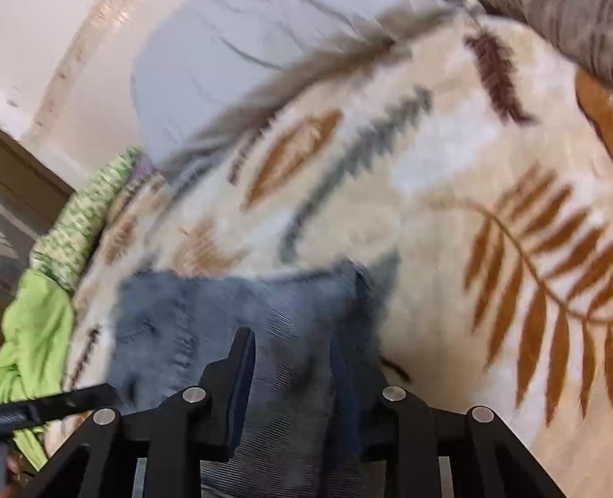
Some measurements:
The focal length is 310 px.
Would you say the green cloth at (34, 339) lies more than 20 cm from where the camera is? yes
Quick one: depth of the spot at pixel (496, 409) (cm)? 10.5 cm
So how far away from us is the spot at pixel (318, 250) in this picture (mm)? 245 mm
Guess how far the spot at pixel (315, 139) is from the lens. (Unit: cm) 35.8 cm
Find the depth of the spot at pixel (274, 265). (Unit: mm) 267 mm
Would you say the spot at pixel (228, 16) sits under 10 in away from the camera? no
